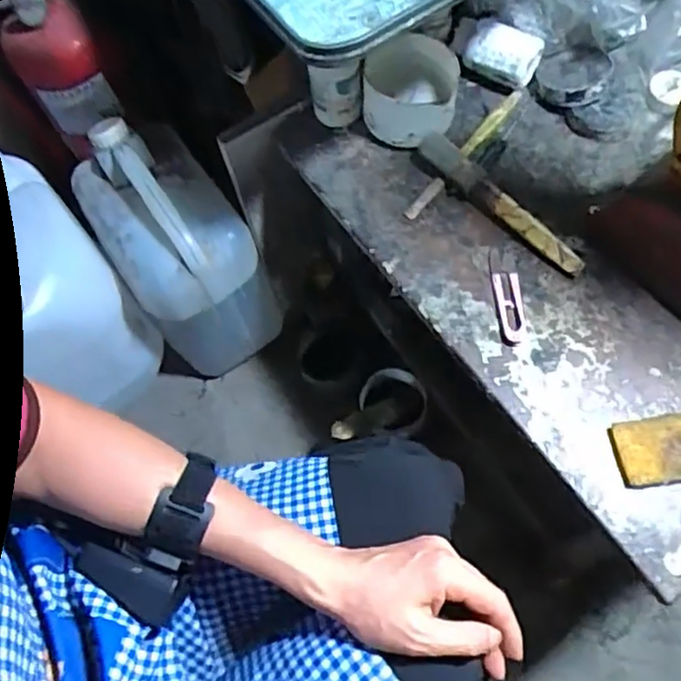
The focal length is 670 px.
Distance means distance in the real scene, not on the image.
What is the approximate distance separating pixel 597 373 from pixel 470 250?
0.503 ft

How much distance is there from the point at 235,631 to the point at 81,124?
625 mm

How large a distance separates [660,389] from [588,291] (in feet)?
0.342

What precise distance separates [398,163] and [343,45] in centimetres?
19.7

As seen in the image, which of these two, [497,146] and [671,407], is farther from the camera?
[497,146]

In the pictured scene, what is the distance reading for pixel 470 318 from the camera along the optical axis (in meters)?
0.582

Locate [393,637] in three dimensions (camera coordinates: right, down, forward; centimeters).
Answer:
(3.1, 17.2, 38.5)

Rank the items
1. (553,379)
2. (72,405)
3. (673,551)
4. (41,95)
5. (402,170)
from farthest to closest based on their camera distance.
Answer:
(41,95)
(402,170)
(553,379)
(673,551)
(72,405)

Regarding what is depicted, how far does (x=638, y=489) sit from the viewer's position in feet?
1.688

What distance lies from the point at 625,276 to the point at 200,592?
446 mm

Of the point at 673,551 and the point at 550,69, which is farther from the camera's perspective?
the point at 550,69

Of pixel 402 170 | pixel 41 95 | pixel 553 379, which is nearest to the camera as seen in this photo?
pixel 553 379

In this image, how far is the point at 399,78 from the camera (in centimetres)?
65.9

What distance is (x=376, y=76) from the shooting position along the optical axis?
2.172 ft

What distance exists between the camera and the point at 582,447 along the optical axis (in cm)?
52.8

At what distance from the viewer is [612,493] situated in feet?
1.696

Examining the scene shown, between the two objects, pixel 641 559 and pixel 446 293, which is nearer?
pixel 641 559

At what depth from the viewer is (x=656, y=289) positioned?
58.4 cm

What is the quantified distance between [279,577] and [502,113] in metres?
0.481

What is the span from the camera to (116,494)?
41.1 cm

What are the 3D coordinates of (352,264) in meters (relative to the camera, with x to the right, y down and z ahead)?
(0.015, -0.096, 0.843)

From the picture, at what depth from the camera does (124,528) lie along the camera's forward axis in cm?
41.6

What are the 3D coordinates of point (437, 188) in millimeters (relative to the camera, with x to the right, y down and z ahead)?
(92, -144, 631)
